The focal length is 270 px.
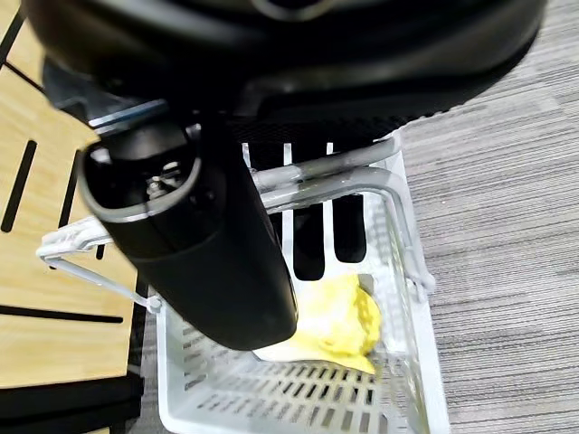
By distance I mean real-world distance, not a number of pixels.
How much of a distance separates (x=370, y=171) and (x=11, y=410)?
0.62 m

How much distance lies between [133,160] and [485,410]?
2.164 feet

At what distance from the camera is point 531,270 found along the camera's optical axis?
53.3 cm

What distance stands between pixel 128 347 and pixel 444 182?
0.83 meters

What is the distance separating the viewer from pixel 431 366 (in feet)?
0.60

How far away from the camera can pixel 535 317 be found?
0.51 m

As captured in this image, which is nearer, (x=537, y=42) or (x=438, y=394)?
(x=438, y=394)

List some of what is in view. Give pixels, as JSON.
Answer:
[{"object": "yellow vegetable", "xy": [339, 317]}]

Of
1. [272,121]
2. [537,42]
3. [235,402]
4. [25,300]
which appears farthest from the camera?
[537,42]

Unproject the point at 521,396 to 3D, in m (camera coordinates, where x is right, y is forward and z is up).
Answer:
(0.406, 0.470, -0.298)

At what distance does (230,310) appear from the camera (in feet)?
0.25

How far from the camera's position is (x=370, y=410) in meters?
0.27

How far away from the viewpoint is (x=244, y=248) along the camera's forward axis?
6.6cm

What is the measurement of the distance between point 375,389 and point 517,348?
37.5 centimetres

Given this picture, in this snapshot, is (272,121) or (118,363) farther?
(118,363)

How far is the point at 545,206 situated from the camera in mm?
567

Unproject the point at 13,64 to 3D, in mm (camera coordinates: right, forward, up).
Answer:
(-555, 541, 325)

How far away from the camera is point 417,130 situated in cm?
71.7
